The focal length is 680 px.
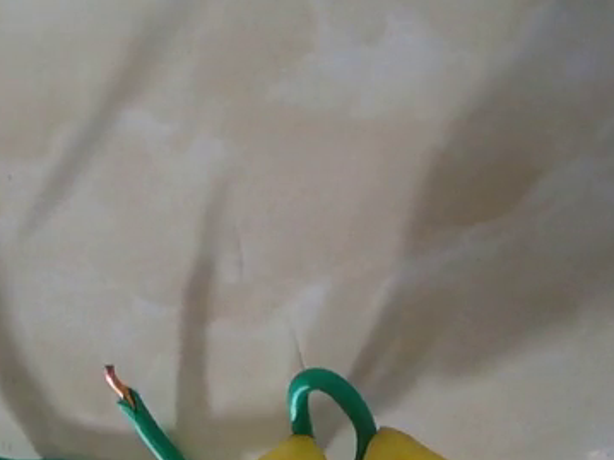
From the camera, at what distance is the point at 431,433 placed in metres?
0.100

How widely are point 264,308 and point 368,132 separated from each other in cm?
3.0

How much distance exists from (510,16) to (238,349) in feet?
0.201

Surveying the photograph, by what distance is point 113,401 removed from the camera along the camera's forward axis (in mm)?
107

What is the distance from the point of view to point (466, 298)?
96 millimetres

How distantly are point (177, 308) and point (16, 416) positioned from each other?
0.033m

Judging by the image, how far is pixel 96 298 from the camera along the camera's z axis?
104 mm

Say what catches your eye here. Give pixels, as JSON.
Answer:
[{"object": "green cable", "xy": [320, 377]}]

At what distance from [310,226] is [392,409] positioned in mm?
30

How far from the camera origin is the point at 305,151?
0.314 feet

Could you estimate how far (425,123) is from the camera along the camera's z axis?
93 mm

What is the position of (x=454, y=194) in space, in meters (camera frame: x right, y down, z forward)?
(0.021, -0.005, 0.094)

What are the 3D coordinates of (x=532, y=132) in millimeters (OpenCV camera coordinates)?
(31, -13, 91)

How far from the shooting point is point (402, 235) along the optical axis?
0.096 metres

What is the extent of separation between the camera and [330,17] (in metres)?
0.092
